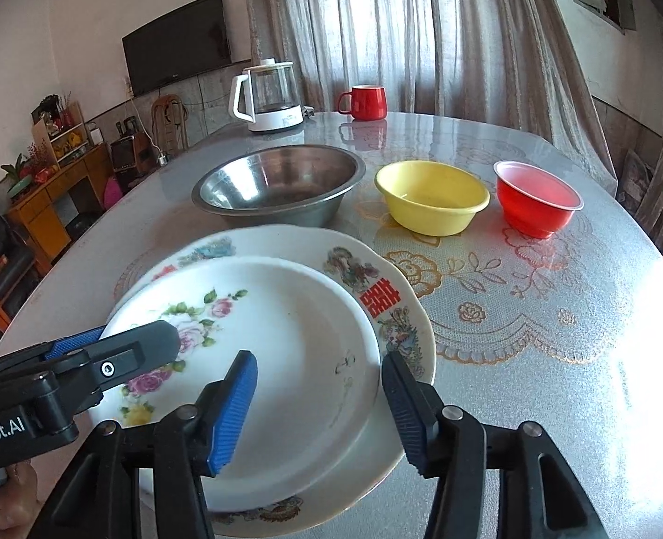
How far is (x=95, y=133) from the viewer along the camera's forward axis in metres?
1.885

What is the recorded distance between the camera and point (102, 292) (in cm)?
23.3

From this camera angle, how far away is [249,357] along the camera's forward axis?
0.361 ft

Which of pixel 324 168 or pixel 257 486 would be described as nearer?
pixel 257 486

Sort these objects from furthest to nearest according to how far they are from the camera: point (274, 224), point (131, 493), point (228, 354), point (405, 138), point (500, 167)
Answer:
point (405, 138) > point (500, 167) > point (274, 224) > point (228, 354) > point (131, 493)

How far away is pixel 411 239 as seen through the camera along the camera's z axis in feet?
0.854

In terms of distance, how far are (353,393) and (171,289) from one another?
0.128 metres

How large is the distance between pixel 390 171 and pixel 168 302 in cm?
24.5

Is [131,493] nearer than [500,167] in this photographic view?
Yes

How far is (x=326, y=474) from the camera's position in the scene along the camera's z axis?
0.293 feet

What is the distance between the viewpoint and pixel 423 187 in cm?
30.5

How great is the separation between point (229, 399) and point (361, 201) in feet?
0.897

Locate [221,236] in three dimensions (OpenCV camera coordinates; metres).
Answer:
(-0.084, -0.026, 0.208)

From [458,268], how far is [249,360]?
0.617ft

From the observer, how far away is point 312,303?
0.160 m

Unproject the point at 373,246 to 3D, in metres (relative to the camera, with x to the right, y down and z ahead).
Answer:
(0.038, -0.020, 0.255)

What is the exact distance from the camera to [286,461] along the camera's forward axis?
0.103 meters
